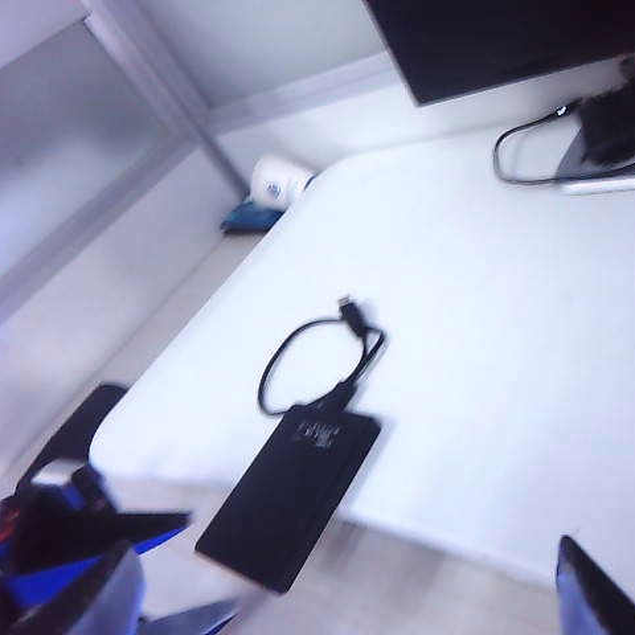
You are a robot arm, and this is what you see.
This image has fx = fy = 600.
### Tell me the gap between the fingertips and the white raised board at (533, 344). A rough figure will do.
0.31 m

